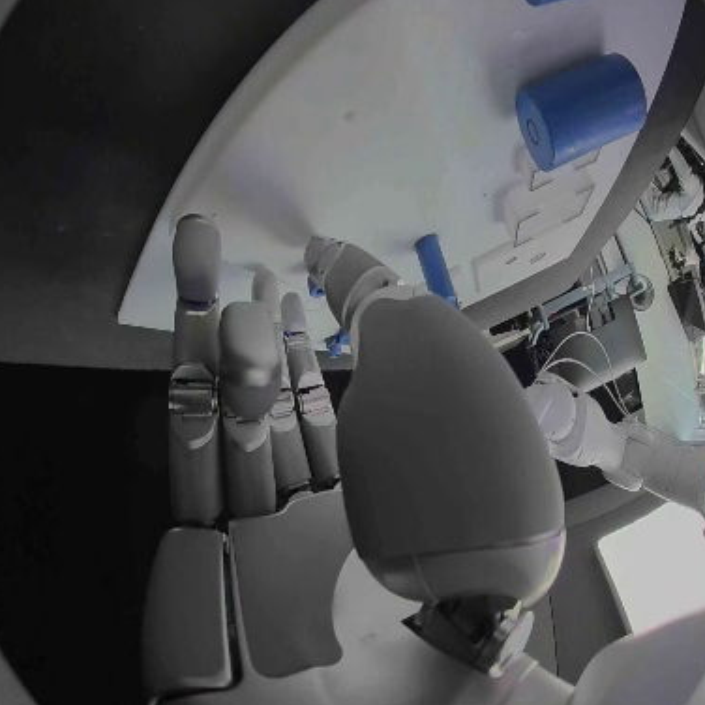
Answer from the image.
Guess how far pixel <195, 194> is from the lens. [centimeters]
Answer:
Around 7.4 cm
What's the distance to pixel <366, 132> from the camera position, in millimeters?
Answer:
Around 78 mm
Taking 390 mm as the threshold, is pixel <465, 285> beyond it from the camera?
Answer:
No
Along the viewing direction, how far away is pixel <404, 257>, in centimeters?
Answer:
Around 16.6 cm
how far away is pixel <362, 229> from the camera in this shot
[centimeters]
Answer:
Around 12.9 cm
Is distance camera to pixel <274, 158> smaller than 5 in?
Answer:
Yes
